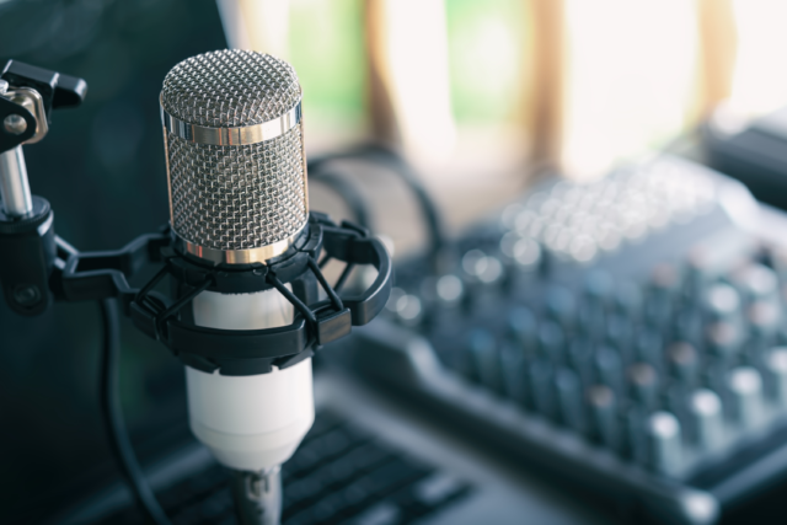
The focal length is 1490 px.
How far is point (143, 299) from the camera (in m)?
0.534
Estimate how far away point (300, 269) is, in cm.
53.3
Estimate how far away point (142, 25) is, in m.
0.748
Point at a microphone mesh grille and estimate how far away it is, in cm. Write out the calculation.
Location: (230, 89)
Endpoints: (161, 92), (299, 85)
Apparent size = √((299 − 161)² + (92 − 85)²) = 138 px
Real size ≈ 4.7 cm
Depth = focal length × real size / apparent size = 1490 × 4.7 / 138 = 50.7 cm
